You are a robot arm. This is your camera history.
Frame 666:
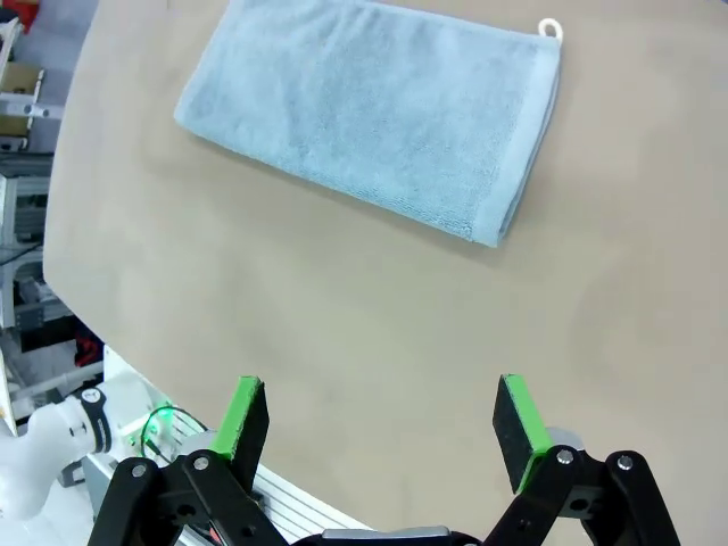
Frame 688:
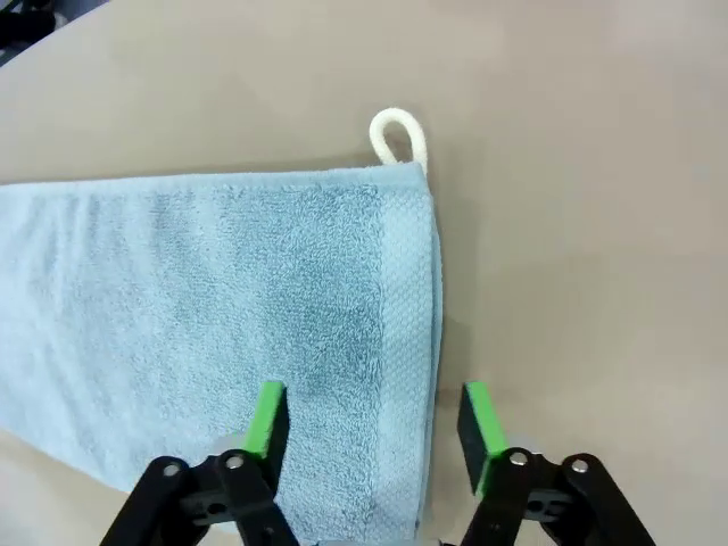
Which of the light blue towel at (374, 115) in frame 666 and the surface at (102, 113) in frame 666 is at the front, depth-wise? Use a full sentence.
Weighing the light blue towel at (374, 115) in frame 666 against the surface at (102, 113) in frame 666 for camera distance, the nearer is the light blue towel at (374, 115) in frame 666.
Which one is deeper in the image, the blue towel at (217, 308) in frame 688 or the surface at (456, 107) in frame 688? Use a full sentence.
Between the surface at (456, 107) in frame 688 and the blue towel at (217, 308) in frame 688, the one lying at greater depth is the blue towel at (217, 308) in frame 688.
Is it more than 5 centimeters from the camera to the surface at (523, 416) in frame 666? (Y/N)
Y
